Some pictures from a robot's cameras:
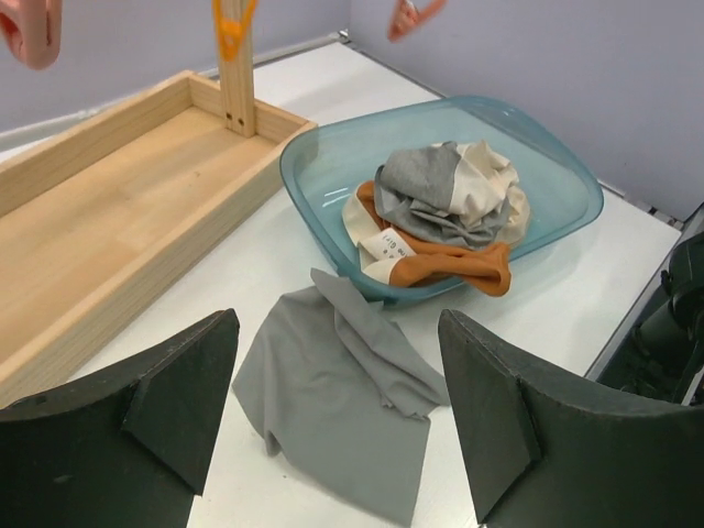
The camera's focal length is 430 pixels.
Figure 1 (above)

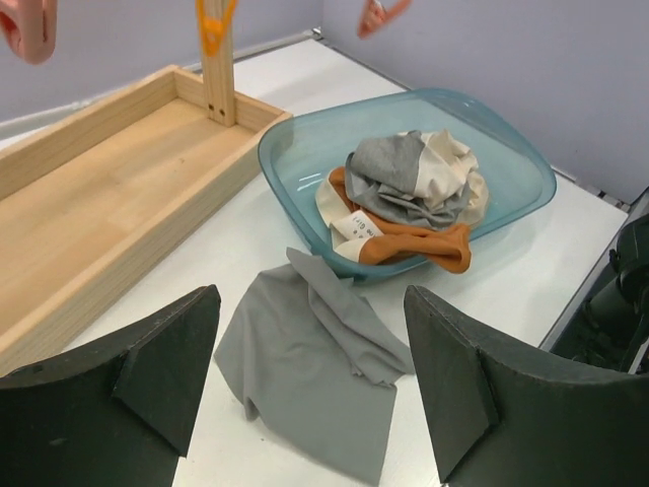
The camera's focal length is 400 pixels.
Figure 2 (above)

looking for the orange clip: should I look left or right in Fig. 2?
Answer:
left
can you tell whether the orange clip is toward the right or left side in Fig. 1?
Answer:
left
